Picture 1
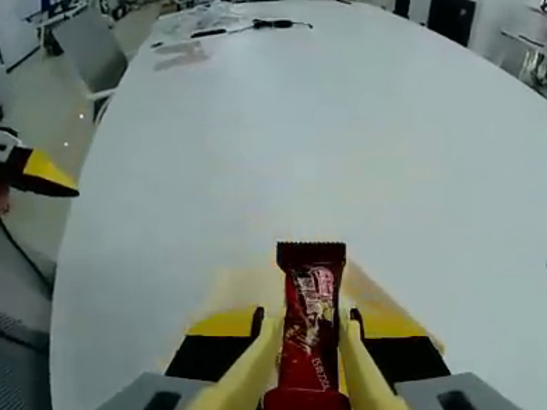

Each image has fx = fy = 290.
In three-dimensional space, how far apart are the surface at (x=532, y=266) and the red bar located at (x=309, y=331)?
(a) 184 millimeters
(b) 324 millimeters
b
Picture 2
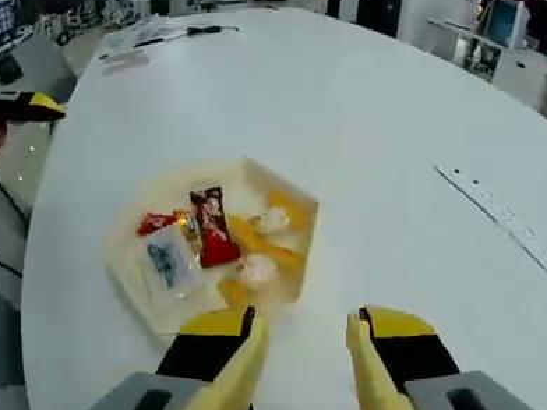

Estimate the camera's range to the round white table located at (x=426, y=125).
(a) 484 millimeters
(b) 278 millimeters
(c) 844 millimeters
a
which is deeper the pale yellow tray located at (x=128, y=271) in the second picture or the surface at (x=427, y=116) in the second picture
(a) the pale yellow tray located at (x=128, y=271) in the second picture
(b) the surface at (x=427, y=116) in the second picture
b
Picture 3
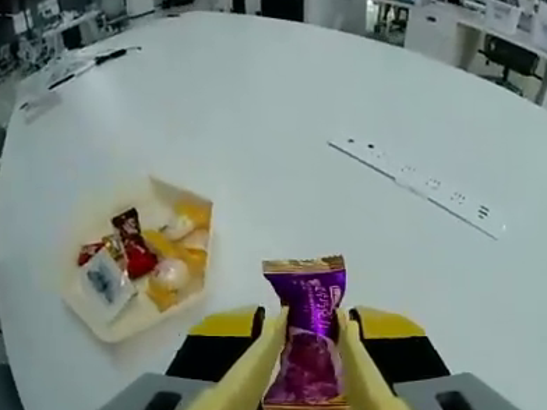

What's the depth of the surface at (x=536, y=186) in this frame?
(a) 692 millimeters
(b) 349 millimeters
b
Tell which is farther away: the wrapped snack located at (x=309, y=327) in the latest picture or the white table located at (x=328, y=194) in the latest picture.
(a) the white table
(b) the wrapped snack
a
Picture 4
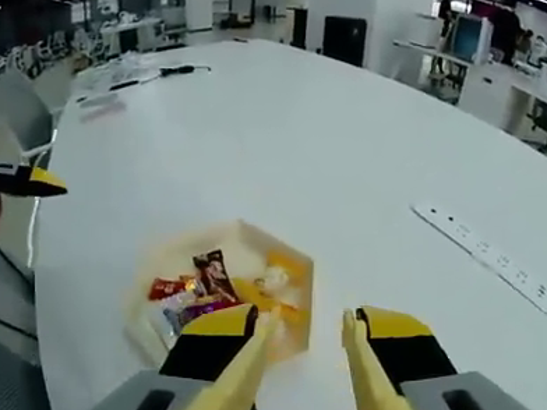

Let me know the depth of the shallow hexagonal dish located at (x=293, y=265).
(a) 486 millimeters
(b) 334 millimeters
b
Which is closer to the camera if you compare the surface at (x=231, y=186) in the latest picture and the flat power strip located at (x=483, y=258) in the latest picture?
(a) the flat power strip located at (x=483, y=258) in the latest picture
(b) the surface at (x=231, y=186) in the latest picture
a
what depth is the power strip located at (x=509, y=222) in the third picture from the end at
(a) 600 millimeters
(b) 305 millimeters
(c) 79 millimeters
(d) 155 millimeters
b
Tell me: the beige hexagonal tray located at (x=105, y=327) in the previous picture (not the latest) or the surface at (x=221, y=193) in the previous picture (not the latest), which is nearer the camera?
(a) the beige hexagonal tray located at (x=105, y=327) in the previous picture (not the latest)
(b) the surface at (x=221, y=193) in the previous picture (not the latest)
a
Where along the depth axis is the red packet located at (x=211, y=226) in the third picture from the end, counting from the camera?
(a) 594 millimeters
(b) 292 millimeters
b
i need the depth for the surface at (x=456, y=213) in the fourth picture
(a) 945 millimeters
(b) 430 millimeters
b
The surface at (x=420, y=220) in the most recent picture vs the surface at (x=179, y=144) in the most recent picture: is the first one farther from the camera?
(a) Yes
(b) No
b
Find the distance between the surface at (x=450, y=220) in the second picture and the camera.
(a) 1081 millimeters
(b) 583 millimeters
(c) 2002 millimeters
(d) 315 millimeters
d
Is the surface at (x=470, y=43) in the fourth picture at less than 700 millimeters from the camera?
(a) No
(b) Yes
a
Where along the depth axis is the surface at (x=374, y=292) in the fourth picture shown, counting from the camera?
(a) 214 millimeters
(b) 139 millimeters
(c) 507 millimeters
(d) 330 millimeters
d
